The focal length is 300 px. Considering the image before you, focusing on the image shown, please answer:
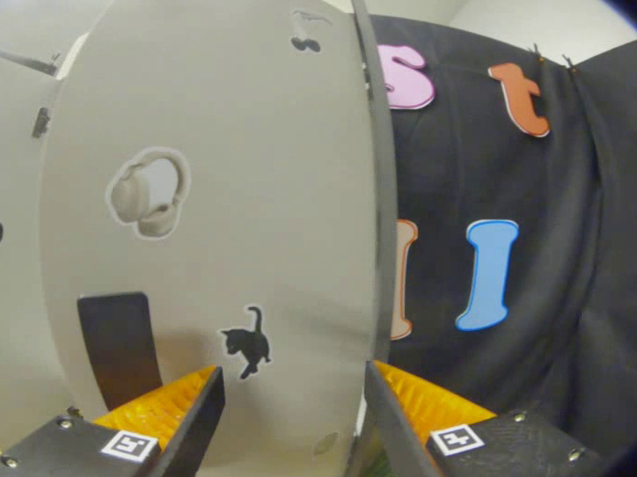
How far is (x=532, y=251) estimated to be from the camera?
0.658 metres

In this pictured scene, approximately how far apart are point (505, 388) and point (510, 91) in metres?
1.031

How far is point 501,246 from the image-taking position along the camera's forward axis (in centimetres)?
66.0

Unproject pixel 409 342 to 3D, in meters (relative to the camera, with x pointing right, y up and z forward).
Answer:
(0.237, -0.298, 0.683)

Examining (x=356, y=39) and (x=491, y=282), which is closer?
(x=356, y=39)

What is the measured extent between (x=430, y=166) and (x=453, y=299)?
37.4 centimetres

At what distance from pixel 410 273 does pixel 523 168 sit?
1.541 feet

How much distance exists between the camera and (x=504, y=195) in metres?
0.651

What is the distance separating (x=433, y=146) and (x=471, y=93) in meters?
0.245

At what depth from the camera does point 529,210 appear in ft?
2.138

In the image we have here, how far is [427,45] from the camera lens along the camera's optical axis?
0.643 metres

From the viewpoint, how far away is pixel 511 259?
0.662m

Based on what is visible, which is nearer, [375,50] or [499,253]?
[375,50]

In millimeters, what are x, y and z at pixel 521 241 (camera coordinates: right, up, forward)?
(547, -4, 658)

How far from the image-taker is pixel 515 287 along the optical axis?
0.667 metres

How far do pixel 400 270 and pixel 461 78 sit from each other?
629 mm

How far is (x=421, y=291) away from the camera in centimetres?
67.1

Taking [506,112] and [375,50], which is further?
[506,112]

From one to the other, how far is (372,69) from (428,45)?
637 mm

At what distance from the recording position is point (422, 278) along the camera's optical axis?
0.667 meters

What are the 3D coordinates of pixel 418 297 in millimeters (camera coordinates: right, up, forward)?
(244, -158, 672)
